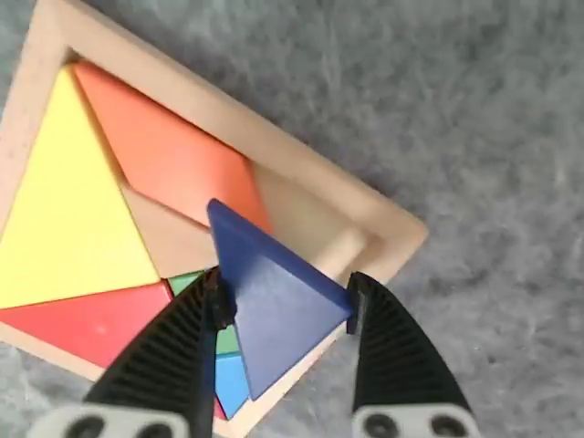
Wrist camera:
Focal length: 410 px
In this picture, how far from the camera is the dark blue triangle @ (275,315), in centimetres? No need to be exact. 12cm
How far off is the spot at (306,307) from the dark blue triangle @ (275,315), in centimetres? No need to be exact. 1cm
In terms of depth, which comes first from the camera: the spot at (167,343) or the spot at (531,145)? the spot at (167,343)
